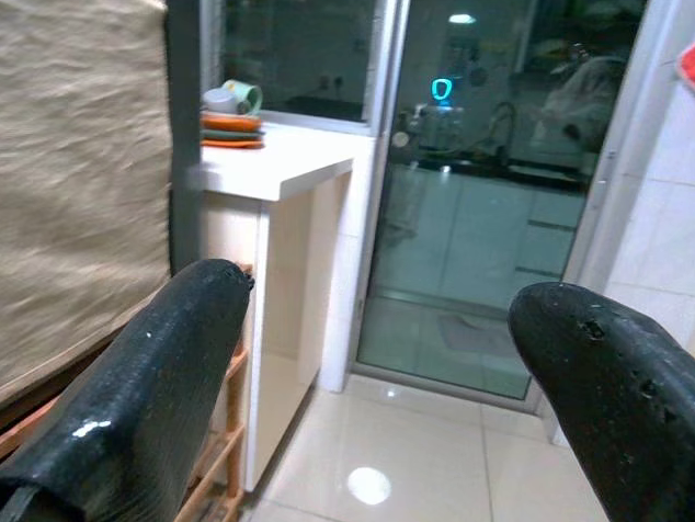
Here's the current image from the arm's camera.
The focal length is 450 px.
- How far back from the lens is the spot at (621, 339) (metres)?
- approx. 0.068 m
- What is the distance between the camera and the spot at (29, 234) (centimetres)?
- approx. 35.4 cm
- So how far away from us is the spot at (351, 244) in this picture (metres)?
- approx. 1.150 m
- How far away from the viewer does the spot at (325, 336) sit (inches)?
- approx. 48.5 in
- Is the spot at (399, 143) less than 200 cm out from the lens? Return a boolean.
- true
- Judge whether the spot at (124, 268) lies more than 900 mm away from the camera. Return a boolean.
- false
